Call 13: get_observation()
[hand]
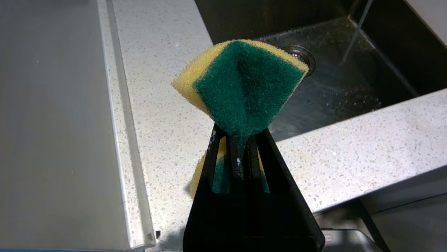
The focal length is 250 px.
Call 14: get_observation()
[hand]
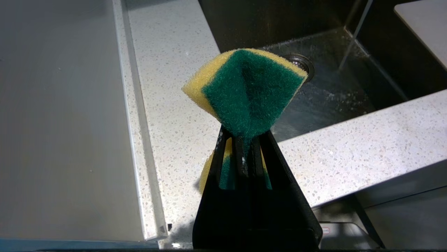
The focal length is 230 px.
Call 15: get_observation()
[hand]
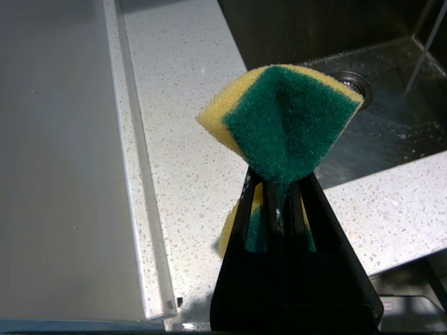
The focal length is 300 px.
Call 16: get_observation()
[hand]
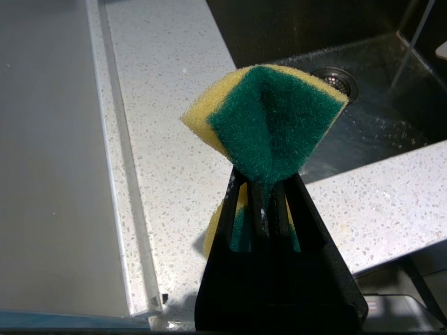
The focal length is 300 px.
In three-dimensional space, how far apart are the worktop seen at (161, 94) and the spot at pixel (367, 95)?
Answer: It comes to 46.7 centimetres.
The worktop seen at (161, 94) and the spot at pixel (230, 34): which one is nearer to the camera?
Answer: The closer one is the worktop seen at (161, 94).
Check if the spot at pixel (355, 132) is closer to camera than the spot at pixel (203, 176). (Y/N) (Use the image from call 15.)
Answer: N
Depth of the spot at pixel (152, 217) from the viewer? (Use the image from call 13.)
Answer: Depth: 29.2 centimetres.
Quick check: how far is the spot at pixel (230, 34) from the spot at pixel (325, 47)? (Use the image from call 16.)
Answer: Just about 24.4 centimetres.
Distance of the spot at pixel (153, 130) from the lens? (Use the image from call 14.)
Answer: 35.2 centimetres from the camera.
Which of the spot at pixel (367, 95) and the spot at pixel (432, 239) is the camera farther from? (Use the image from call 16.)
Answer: The spot at pixel (367, 95).
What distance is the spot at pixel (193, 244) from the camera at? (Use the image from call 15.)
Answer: It's roughly 31.5 centimetres from the lens.
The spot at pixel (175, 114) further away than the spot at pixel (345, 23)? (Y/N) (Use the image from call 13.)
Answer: N
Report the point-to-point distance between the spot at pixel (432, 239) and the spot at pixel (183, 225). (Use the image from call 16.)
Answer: My estimate is 24.3 centimetres.
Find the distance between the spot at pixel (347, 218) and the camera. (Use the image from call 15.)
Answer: Estimated at 30.4 centimetres.
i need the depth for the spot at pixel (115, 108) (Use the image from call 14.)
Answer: It's roughly 28.0 centimetres from the lens.
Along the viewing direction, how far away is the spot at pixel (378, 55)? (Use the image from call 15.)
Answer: That's 69.5 centimetres.
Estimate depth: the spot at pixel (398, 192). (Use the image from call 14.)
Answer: 78.4 centimetres from the camera.
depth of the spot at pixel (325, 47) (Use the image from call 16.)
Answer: Depth: 71.3 centimetres.
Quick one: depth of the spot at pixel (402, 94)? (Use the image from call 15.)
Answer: 63.2 centimetres from the camera.
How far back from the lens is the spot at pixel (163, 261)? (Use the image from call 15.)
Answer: Roughly 29.5 centimetres.
